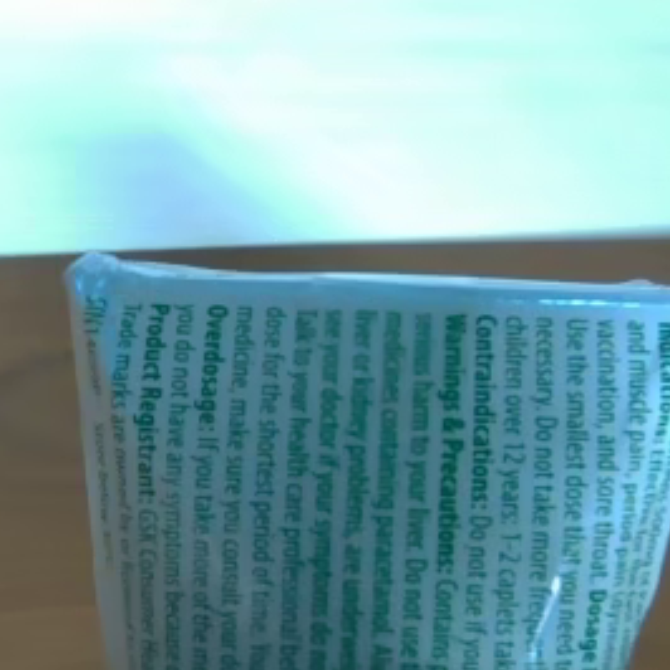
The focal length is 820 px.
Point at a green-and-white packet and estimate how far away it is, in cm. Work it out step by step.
Position in the image: (386, 447)
Endpoints: (96, 564), (651, 594)
Size in pixels = sqrt((651 - 96)^2 + (594 - 564)^2) = 556 px
Physical size: about 4.5 cm
Depth = focal length * physical size / size in pixels = 820 * 4.5 / 556 = 6.6 cm
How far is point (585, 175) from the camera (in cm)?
47.7
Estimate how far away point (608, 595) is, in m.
0.064
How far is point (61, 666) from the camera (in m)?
0.383
